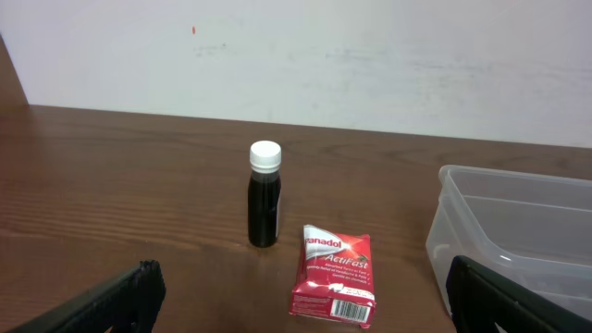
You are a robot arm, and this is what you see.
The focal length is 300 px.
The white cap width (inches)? Around 1.1 inches across.
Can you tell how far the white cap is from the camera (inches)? About 11.0 inches from the camera.
